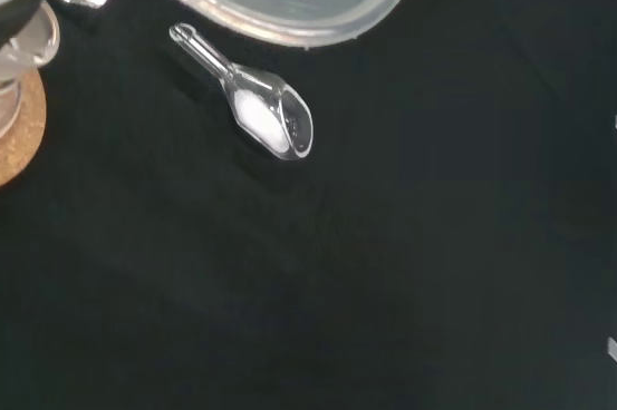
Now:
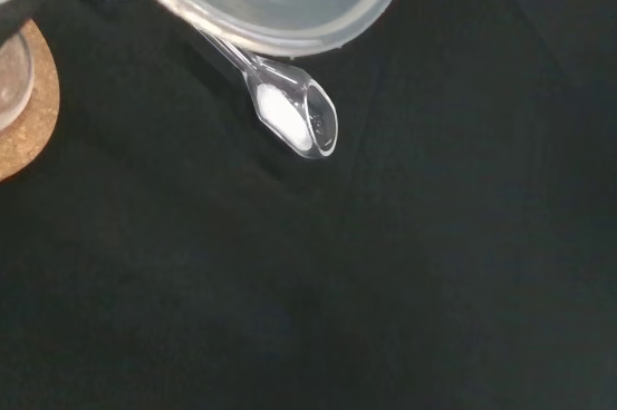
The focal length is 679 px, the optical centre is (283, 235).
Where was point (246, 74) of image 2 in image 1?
[223, 81]
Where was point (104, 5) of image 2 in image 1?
[86, 20]
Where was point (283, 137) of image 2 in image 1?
[261, 140]
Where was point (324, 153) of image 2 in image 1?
[300, 154]
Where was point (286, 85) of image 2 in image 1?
[261, 90]
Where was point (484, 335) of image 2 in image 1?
[461, 323]
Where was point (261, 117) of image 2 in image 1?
[239, 122]
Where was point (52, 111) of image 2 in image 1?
[40, 124]
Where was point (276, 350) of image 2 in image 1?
[259, 342]
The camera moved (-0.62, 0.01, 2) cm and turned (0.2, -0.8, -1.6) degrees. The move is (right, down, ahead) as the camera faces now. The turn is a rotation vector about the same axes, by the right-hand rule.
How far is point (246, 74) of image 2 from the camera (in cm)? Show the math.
Same point in image 1: (223, 81)
Lens distortion: small
Without the rotation = (223, 81) rotated by (-0.2, 0.8, 1.6) degrees = (237, 82)
Shift in x = 237 − 246 = -9 px, too small to triangulate
Depth by eye ≈ 35.3 cm
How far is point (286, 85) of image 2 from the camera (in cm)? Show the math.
Same point in image 1: (261, 90)
Lens distortion: small
Without the rotation = (261, 90) rotated by (-0.2, 0.8, 1.6) degrees = (275, 92)
Shift in x = 275 − 286 = -11 px
Pixels from centre = 275 − 283 = -8 px
Depth = (focal length × move right − pixels from centre × move ahead) / shift = (679 × (-0.62) − (-8) × 2) / (-11) = (-420.98 − (-16)) / (-11) = -404.98 / (-11) = 36.8 cm
